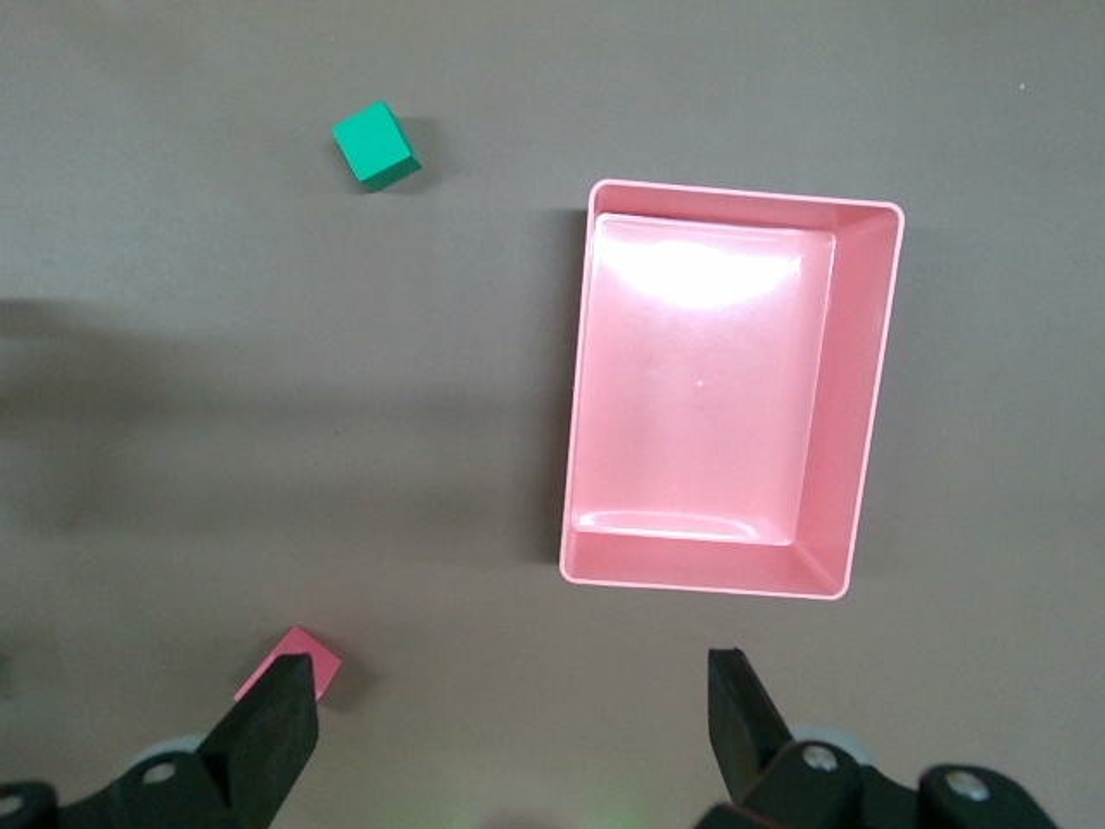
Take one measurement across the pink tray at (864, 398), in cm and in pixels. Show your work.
Physical span ≈ 25.6 cm
Edges: (576, 380), (873, 405)
Span in pixels = √((873 - 576)² + (405 - 380)²) = 298 px
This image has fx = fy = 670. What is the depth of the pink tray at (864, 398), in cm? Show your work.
Depth = focal length × physical span / span in pixels = 670 × 25.6 / 298 = 57.6 cm
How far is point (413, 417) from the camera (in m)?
0.63
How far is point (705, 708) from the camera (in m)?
0.68
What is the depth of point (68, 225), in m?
0.60
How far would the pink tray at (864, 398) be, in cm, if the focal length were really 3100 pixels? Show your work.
Depth = focal length × physical span / span in pixels = 3100 × 25.6 / 298 = 266.3 cm
